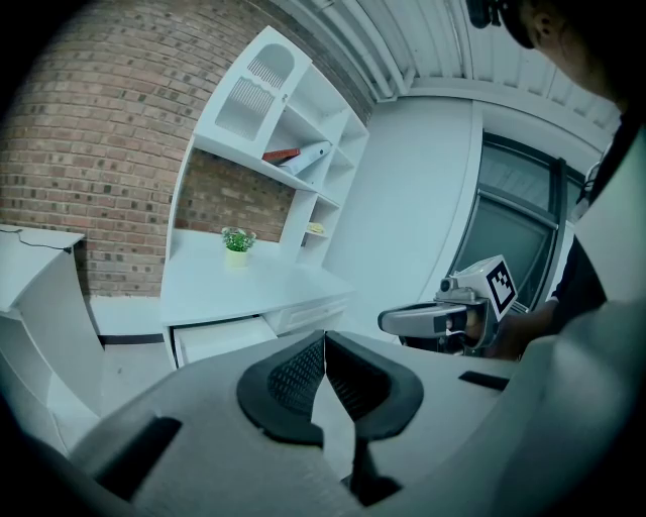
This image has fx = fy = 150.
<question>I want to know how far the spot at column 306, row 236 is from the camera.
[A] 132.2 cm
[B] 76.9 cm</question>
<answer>[A] 132.2 cm</answer>
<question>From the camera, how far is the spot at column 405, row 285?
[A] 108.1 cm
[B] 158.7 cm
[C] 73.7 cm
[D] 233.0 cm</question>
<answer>[A] 108.1 cm</answer>
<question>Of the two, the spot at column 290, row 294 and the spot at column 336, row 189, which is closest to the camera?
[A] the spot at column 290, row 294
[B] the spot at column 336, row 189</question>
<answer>[A] the spot at column 290, row 294</answer>
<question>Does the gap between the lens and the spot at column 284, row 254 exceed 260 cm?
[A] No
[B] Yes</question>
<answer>[A] No</answer>
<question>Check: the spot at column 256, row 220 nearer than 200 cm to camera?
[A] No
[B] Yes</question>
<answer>[B] Yes</answer>
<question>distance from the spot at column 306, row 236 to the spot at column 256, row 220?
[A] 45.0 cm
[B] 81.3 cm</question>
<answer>[A] 45.0 cm</answer>
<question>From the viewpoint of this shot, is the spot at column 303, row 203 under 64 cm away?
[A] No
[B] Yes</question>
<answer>[A] No</answer>
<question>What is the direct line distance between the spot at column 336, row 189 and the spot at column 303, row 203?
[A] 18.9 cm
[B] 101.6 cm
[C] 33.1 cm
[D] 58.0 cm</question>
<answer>[C] 33.1 cm</answer>
